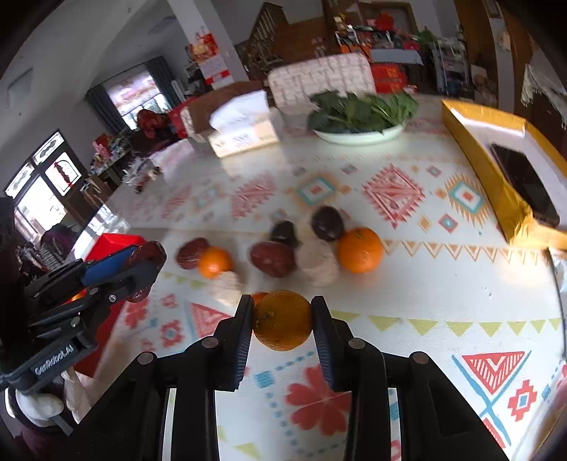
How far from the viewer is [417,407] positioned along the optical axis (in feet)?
0.138

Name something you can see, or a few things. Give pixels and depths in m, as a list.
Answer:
- small orange (282, 320): 0.103 m

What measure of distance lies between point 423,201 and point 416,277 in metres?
0.092

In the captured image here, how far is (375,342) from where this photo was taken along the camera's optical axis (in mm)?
129

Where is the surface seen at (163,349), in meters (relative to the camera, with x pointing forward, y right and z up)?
(0.180, -0.119, -0.106)

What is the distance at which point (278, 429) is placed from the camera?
109mm

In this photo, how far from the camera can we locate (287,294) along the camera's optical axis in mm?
112

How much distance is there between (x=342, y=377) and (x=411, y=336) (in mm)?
91

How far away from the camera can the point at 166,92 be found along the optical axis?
4858 mm

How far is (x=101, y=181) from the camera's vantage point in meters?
3.116

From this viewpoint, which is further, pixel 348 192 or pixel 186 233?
pixel 186 233

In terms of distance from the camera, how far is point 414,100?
0.232 metres

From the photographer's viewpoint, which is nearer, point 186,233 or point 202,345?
point 202,345

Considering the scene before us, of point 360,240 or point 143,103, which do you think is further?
point 143,103

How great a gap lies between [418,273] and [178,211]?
1.184 ft

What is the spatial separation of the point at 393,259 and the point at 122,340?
1.044ft

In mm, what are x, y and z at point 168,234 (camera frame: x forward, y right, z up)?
(312, -176, 17)

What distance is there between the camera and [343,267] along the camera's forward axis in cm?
17.6
